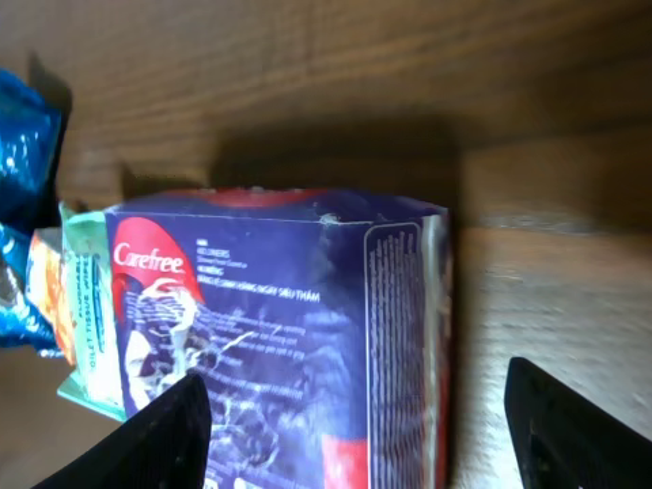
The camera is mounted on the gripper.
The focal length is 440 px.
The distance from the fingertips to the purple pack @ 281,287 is 3.8 cm.
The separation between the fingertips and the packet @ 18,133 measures 28.1 cm.
